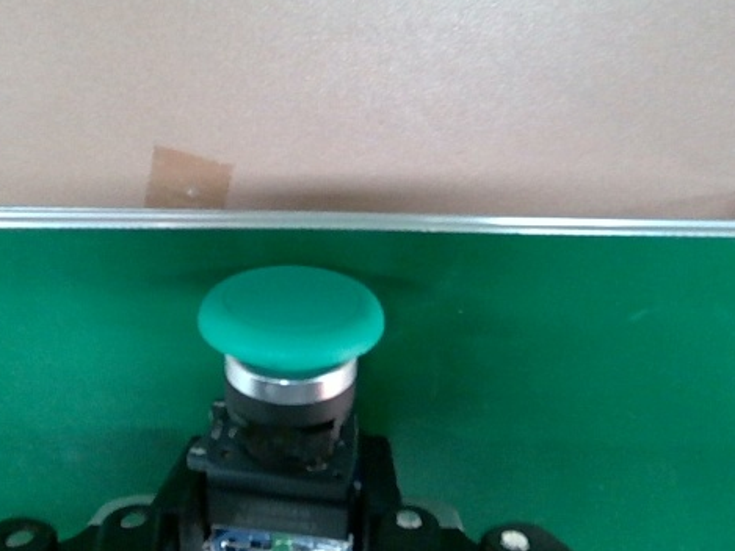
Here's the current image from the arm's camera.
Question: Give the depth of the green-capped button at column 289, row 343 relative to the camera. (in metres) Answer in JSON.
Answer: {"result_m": 0.119}

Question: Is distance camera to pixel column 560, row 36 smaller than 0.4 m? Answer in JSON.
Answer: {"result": true}

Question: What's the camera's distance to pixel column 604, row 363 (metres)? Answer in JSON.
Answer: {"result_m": 0.147}

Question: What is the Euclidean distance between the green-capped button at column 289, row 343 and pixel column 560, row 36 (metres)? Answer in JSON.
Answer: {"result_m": 0.140}

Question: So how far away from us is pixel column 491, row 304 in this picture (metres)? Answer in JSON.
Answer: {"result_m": 0.145}

